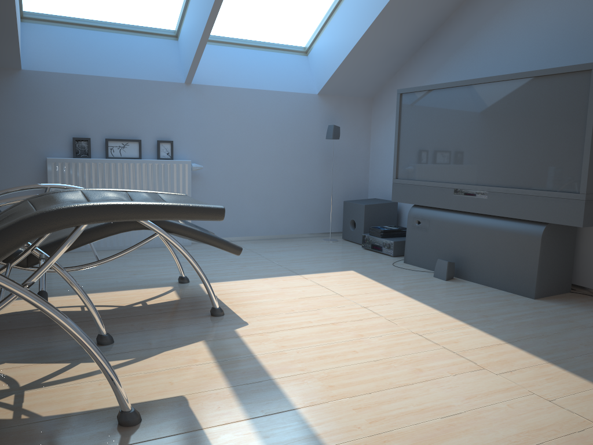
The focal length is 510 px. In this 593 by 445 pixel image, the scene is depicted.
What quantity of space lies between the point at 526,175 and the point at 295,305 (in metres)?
1.74

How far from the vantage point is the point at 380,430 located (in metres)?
1.67

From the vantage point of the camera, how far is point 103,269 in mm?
3787

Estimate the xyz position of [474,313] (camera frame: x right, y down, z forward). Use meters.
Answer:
(1.02, 0.52, 2.95)

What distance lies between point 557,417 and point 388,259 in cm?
269

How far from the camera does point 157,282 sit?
3462mm

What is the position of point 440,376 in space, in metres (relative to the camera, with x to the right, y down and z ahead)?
(0.59, 0.63, 2.09)

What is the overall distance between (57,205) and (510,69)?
11.7ft

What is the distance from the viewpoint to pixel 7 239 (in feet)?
4.86

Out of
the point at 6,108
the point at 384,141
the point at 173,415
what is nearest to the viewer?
the point at 173,415

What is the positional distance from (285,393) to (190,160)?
3202 millimetres

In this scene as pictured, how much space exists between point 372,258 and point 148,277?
74.7 inches

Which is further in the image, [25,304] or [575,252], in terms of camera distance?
[575,252]

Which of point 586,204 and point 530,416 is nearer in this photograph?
point 530,416

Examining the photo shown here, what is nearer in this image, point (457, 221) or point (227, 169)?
point (457, 221)

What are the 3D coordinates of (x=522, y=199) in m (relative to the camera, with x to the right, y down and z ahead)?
(1.48, -0.15, 3.37)

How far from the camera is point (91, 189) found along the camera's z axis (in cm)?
215

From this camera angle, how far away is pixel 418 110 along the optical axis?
13.7 ft

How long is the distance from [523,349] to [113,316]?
2071 millimetres

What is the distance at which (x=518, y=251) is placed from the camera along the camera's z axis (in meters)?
3.37

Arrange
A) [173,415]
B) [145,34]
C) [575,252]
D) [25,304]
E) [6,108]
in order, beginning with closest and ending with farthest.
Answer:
[173,415], [25,304], [575,252], [6,108], [145,34]

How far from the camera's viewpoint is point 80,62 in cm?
439

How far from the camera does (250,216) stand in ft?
17.0
